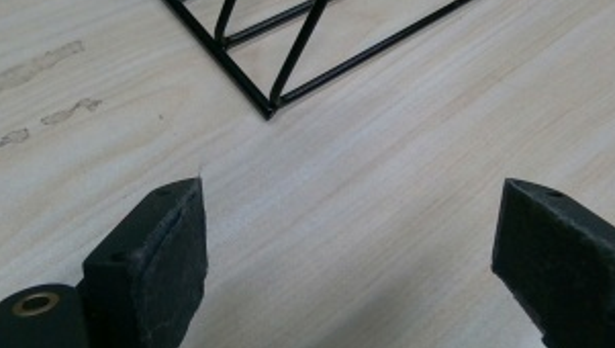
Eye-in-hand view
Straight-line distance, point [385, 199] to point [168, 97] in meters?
roughly 0.081 meters
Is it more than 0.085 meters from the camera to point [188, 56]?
Yep.
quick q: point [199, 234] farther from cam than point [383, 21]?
Nope.
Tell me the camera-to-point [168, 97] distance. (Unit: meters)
I'd say 0.153 meters.
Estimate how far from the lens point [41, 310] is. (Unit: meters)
It's 0.063 meters away.
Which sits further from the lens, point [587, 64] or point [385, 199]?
Point [587, 64] is more distant.
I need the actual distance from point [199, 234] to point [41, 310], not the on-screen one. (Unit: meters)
Roughly 0.033 meters in a straight line.
